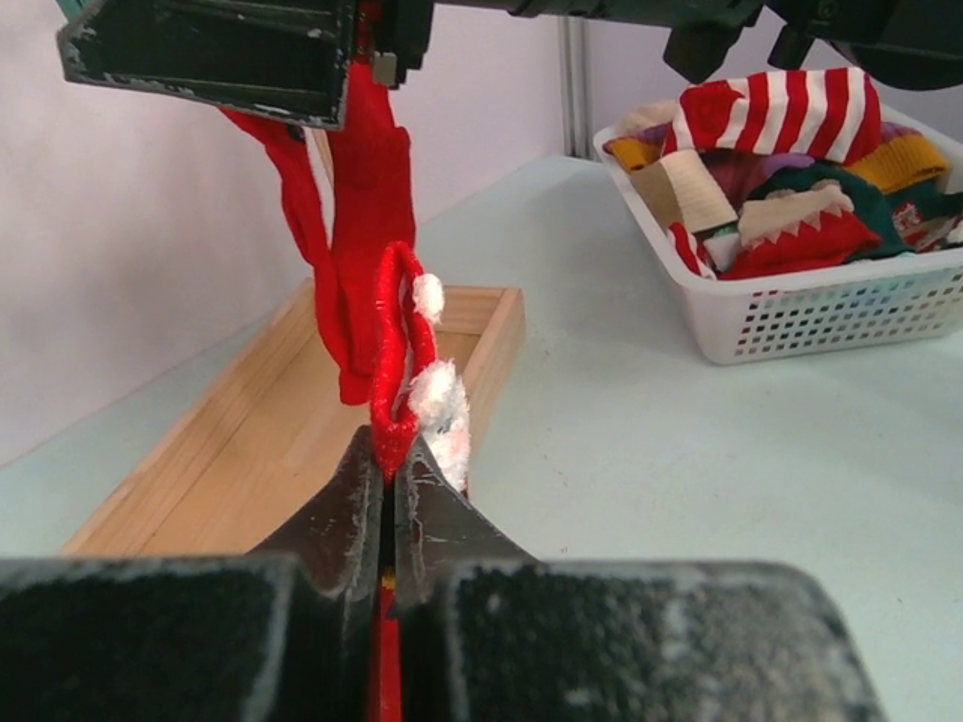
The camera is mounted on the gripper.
Operator: What depth would a depth sensor at the camera report for the white basket located at (894,300)?
Robot: 465 mm.
Operator: Calculate the distance from the sock located at (783,112) to the white basket located at (894,300).
Robot: 180 mm.
Operator: Quick check: the sock located at (783,112) wider than 100 mm? Answer yes or no.
Robot: No.
